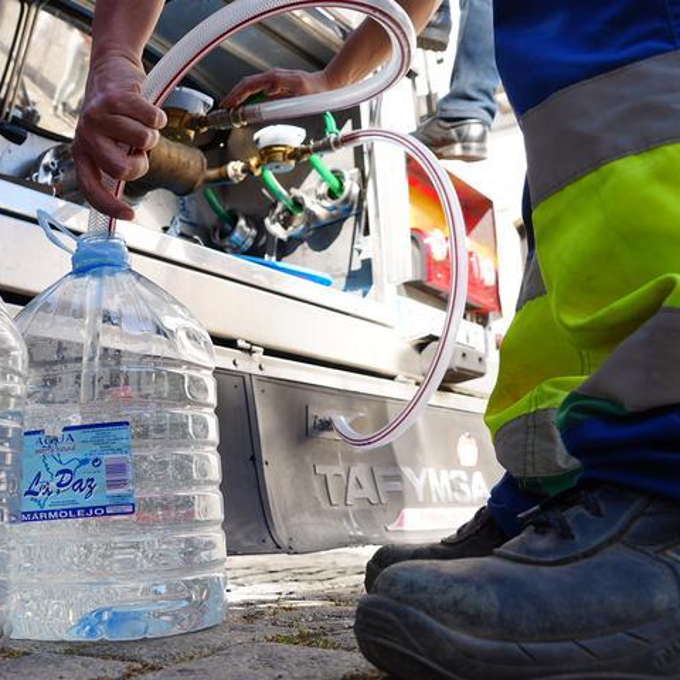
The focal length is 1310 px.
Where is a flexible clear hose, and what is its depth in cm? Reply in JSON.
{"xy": [454, 296], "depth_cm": 129.3}
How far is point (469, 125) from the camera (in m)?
1.78
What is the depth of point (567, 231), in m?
0.80
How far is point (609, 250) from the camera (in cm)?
76.3
